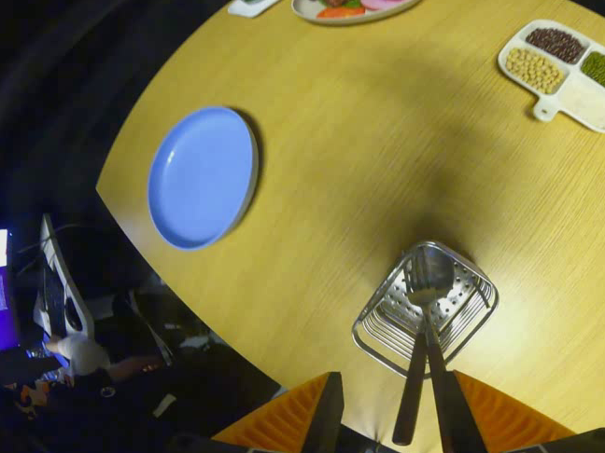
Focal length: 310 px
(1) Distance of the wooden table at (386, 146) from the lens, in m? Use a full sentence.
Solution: The wooden table at (386, 146) lies at roughly 0.294 meters from the camera.
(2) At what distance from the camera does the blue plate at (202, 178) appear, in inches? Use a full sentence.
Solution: The depth of the blue plate at (202, 178) is 15.8 inches.
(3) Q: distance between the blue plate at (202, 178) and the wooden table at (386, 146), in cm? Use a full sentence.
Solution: The wooden table at (386, 146) lies at a distance from the blue plate at (202, 178) of about 24.7 centimeters.
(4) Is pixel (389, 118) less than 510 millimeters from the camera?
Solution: Yes
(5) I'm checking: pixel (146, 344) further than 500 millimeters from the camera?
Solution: Yes
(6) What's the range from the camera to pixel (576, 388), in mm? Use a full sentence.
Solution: In this image, the depth of pixel (576, 388) is roughly 172 millimeters.
